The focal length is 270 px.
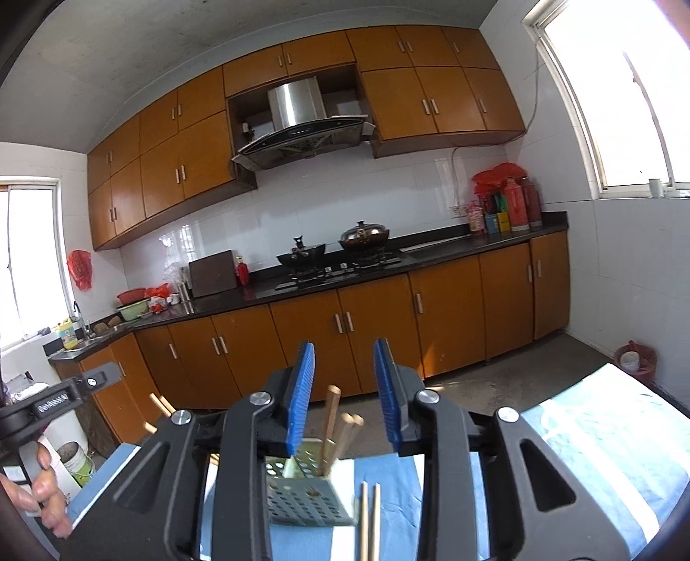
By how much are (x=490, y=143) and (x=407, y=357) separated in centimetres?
171.2

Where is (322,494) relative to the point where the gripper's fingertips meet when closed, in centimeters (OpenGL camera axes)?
(-2.6, -20.8, -10.1)

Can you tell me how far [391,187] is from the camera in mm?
1812

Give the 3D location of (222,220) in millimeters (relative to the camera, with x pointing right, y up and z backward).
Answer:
(-951, 461, -1879)

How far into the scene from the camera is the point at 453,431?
65mm

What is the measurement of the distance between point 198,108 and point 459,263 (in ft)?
6.45

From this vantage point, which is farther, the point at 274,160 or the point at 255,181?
the point at 255,181

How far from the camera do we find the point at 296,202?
72.62 inches

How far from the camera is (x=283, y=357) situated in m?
1.44

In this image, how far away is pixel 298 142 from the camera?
143.3cm

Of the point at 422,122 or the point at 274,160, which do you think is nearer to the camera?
the point at 422,122

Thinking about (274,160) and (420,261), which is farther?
(274,160)

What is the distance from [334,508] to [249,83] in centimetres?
203.9

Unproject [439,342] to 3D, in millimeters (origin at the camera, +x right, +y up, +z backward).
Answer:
(532, -351, -1413)

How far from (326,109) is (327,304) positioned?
4.782 feet

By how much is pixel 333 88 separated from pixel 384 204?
98.9 cm

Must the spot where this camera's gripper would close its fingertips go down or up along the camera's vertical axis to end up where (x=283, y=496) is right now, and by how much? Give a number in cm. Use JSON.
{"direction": "down", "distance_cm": 22.4}

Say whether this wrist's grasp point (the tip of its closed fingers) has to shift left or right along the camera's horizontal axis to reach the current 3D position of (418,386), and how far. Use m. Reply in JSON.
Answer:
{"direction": "right", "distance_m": 0.026}

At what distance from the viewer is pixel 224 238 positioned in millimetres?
1901

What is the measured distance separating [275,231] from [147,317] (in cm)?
122.1

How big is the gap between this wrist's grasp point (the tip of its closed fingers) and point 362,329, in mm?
1293

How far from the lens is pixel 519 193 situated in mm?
1403

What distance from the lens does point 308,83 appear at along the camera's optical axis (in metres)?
1.40

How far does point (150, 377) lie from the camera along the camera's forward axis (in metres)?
1.49

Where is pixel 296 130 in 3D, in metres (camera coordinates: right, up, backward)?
(-0.274, 0.846, -1.322)
